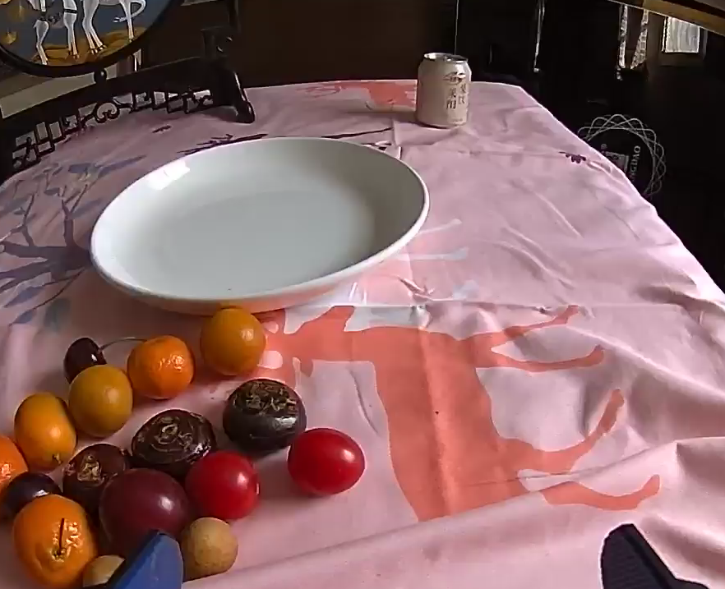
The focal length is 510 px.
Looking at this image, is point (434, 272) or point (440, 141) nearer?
point (434, 272)

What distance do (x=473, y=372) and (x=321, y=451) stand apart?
0.342 feet

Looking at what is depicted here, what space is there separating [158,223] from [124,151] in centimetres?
26.0

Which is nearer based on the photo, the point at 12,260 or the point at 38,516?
the point at 38,516

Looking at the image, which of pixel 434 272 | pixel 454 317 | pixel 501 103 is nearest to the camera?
pixel 454 317

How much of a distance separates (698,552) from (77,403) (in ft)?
1.025

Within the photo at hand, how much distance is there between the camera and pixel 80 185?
51.5 cm

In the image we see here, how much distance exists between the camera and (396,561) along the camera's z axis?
173 millimetres

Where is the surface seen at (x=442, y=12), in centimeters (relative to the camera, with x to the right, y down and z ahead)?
(19.0, -74.5, 116.1)

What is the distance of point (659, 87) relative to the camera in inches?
45.36

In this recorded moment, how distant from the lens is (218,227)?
1.306 feet

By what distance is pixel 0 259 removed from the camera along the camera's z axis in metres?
0.407

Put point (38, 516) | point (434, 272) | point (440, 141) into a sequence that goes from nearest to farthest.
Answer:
point (38, 516) → point (434, 272) → point (440, 141)

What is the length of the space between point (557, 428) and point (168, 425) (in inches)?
7.59

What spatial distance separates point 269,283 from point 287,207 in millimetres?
109

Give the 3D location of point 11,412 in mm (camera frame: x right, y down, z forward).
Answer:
(-219, 61, 253)

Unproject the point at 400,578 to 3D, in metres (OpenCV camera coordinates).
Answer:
(0.014, 0.110, 0.175)

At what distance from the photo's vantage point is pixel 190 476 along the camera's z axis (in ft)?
0.655

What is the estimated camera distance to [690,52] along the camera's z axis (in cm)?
108.7

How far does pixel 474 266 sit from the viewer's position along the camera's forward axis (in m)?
0.351

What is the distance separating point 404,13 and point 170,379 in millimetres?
1224

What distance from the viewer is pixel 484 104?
0.690 m

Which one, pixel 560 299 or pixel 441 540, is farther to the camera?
pixel 560 299
